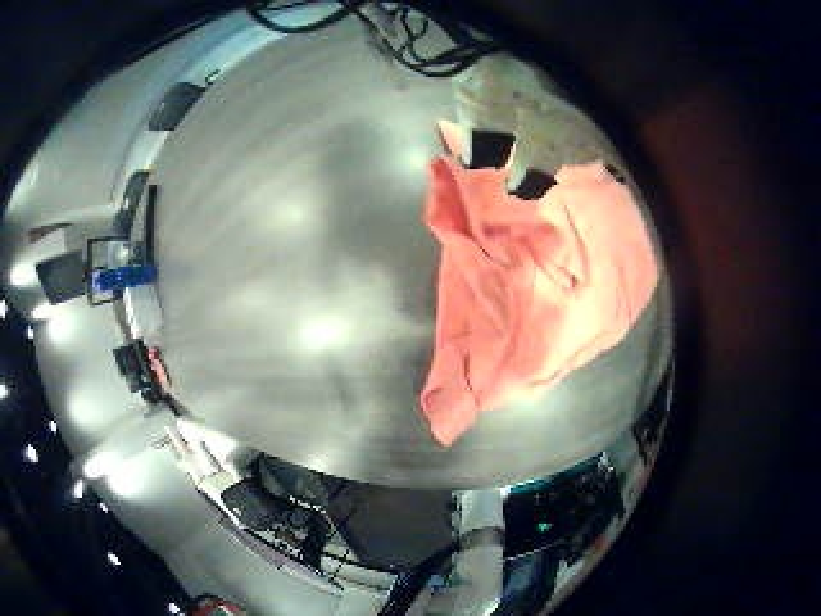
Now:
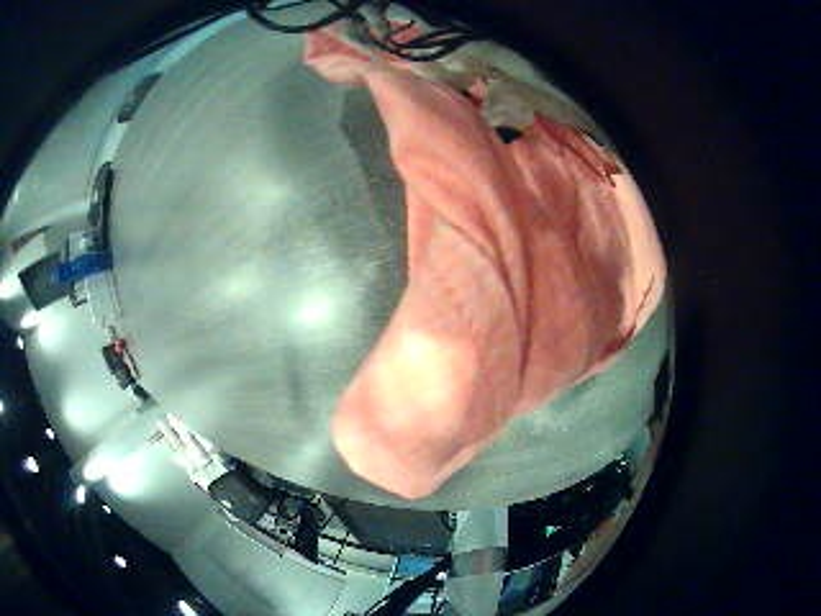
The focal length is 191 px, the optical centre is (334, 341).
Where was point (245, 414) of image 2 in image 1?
[312, 419]
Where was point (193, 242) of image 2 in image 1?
[294, 297]
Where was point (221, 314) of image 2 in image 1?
[315, 349]
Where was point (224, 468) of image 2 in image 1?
[238, 476]
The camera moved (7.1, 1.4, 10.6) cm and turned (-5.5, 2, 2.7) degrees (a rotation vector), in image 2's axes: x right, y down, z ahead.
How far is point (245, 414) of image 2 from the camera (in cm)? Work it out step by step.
In image 1: (312, 419)
Lens distortion: too large to triangulate
Depth by eye: about 22.6 cm
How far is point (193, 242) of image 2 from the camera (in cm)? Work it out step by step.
In image 1: (294, 297)
Lens distortion: too large to triangulate
Depth by eye: about 15.1 cm
